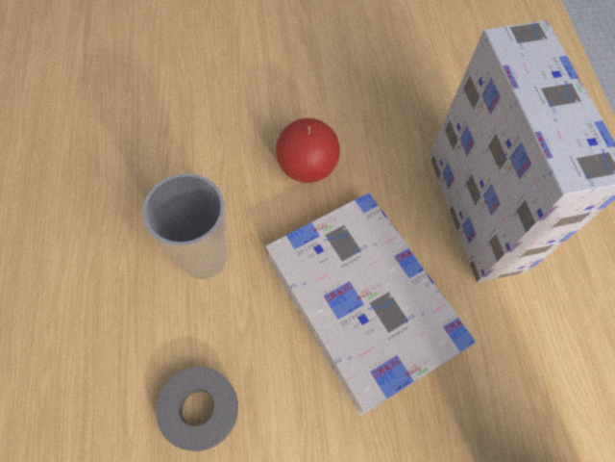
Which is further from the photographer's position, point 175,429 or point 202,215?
point 202,215

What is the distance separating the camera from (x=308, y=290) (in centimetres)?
50.1

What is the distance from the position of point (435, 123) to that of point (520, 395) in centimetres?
31.8

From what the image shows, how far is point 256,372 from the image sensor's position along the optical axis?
0.496m

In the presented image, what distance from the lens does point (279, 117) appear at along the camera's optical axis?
2.039 ft

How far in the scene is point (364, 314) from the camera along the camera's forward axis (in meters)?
0.493

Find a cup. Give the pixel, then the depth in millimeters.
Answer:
(188, 219), 513 millimeters

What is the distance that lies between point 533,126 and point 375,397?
0.862 ft

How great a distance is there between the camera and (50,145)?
596 mm

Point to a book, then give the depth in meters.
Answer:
(367,301), 0.498 meters

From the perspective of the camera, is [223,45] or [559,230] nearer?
[559,230]

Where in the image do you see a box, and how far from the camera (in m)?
(522, 152), 0.409 m

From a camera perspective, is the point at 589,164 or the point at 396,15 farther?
the point at 396,15

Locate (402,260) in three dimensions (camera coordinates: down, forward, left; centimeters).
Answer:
(2.9, 51.7, -9.5)

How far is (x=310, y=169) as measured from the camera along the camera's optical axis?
0.538 meters

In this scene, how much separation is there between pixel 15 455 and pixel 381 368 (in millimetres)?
335

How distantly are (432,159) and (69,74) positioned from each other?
0.455m

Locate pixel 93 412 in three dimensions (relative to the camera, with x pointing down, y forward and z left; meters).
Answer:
(0.167, 0.477, 0.197)

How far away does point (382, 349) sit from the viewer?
0.479 m

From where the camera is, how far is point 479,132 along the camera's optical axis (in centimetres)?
47.2
